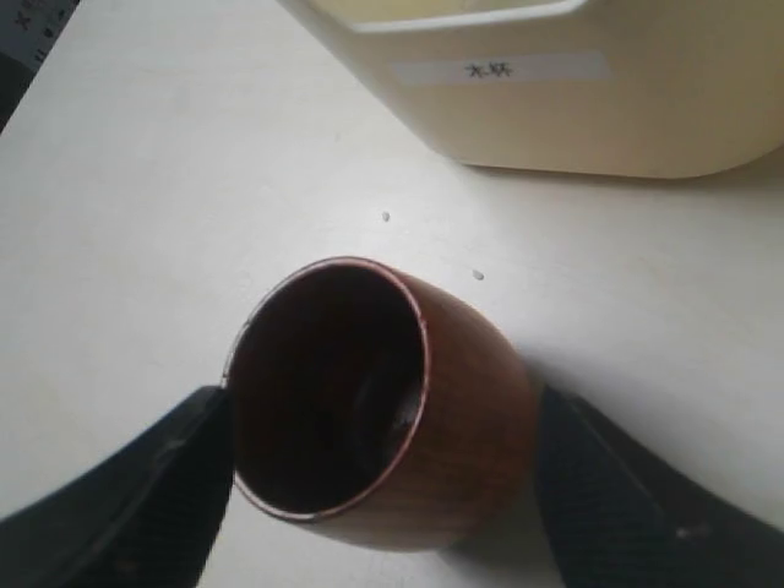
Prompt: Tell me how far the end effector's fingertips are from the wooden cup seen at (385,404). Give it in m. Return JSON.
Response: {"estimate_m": 0.090}

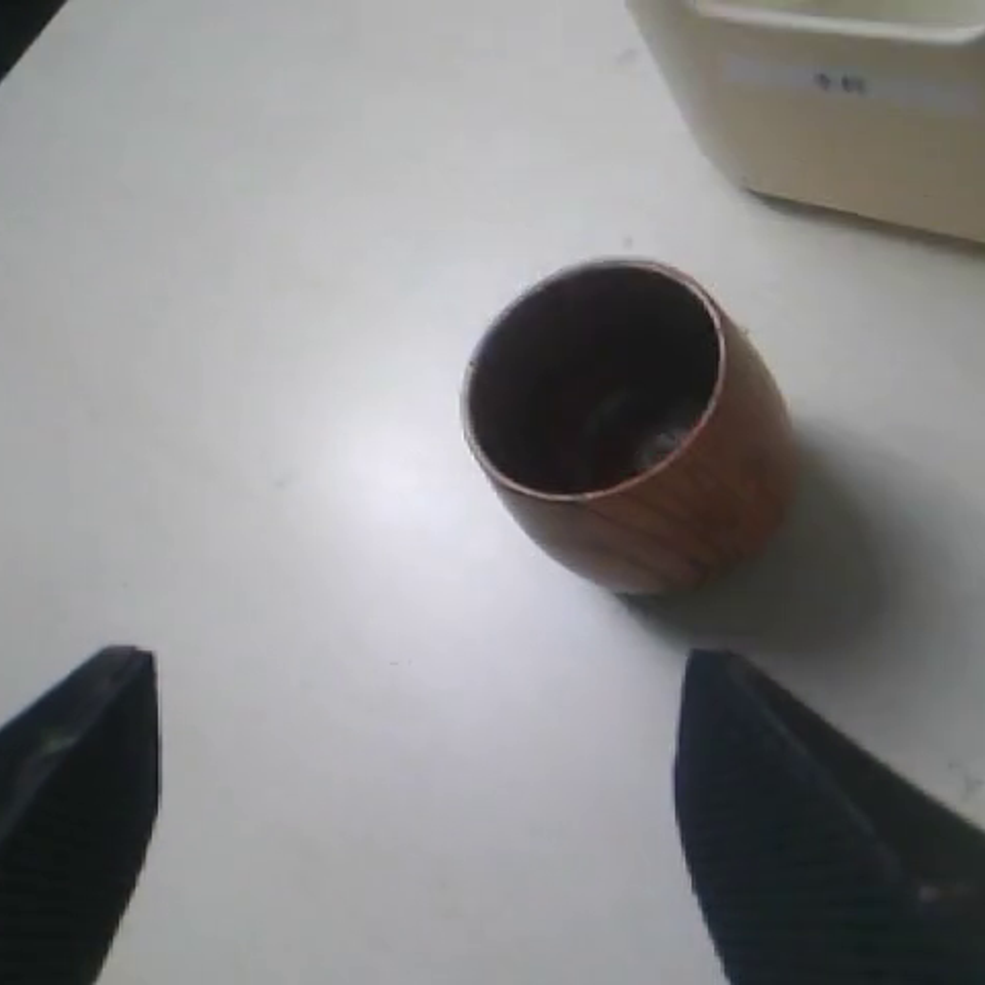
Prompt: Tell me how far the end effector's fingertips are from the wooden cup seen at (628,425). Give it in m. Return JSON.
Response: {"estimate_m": 0.190}

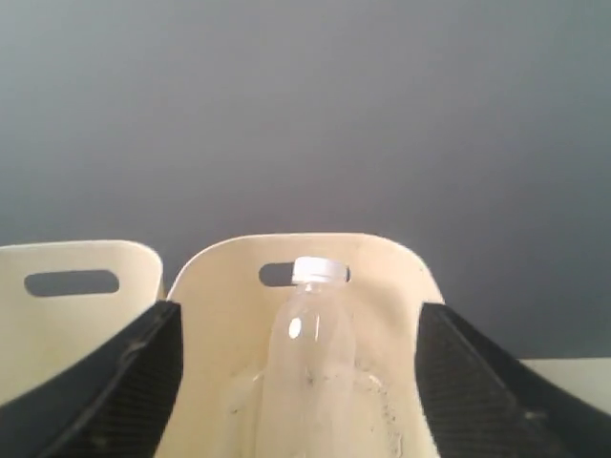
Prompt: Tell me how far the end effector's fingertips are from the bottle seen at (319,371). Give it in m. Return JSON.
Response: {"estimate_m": 0.250}

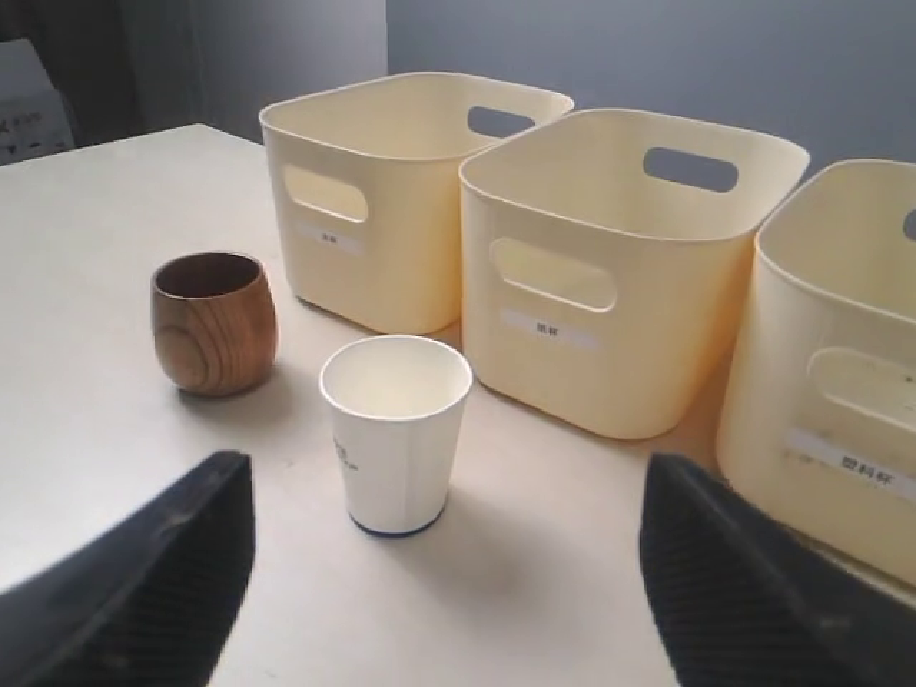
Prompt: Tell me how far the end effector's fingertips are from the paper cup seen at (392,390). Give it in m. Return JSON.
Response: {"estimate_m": 0.266}

